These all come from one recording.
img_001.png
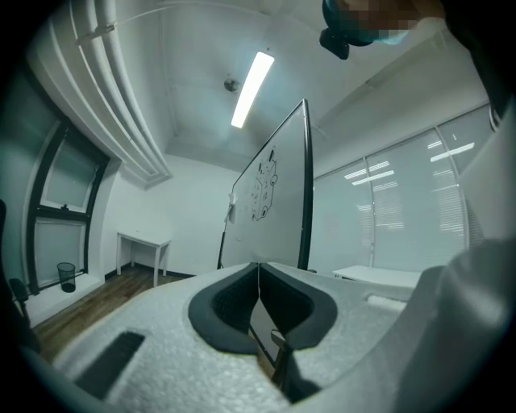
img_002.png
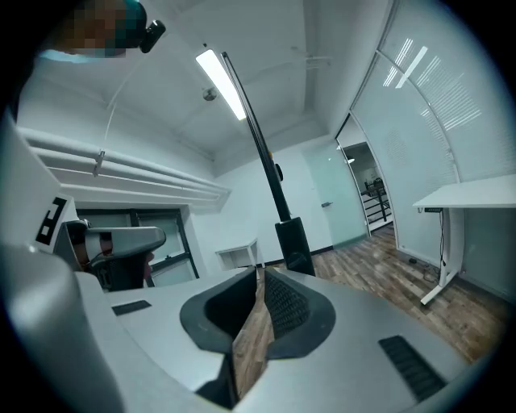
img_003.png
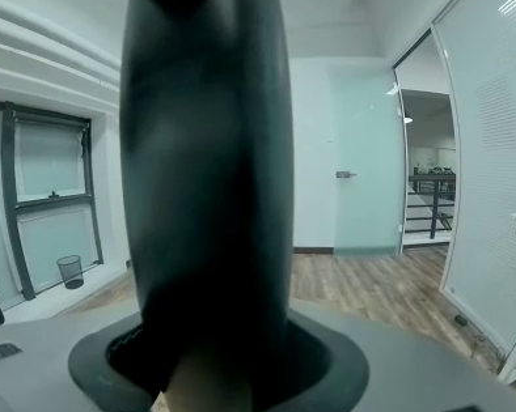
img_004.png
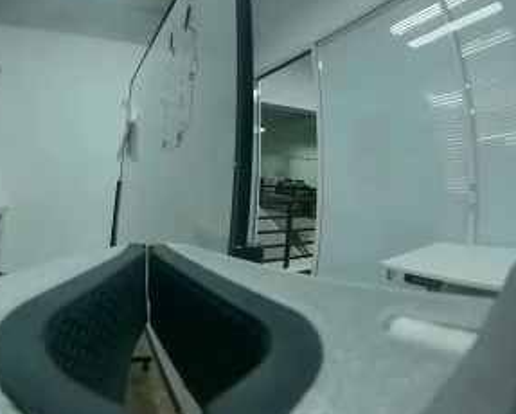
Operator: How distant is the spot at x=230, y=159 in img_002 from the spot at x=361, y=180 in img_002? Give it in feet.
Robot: They're about 10.8 feet apart.
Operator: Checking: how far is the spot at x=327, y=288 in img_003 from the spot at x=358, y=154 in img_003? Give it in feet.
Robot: Around 5.0 feet, point to point.
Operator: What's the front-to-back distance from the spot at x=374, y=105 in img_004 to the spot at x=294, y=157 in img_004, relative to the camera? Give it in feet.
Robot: 5.1 feet.
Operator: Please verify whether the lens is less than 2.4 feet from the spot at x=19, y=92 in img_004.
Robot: no
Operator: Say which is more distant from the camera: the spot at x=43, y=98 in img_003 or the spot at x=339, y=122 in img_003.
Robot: That's the spot at x=339, y=122 in img_003.
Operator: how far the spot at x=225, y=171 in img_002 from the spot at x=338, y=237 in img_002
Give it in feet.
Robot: Best guess: 10.4 feet.
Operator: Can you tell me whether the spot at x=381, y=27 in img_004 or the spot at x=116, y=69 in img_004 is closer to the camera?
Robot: Closer: the spot at x=381, y=27 in img_004
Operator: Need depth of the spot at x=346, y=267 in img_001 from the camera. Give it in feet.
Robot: It's 4.6 feet away.
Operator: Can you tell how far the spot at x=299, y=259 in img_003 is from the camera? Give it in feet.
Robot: About 8.0 feet from the camera.
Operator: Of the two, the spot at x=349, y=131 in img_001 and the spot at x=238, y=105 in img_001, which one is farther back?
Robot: The spot at x=349, y=131 in img_001 sits farther back.
